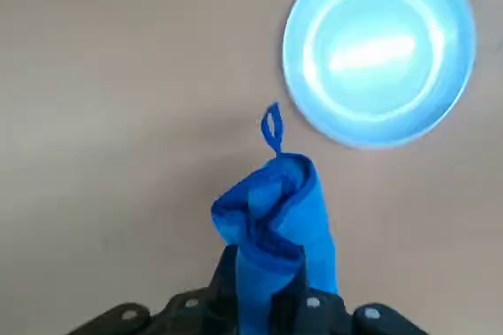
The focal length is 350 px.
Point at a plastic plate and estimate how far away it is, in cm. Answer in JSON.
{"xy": [379, 45], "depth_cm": 36.4}
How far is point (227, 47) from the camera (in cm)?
37.2
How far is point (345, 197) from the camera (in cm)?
40.2
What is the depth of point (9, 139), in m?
0.390
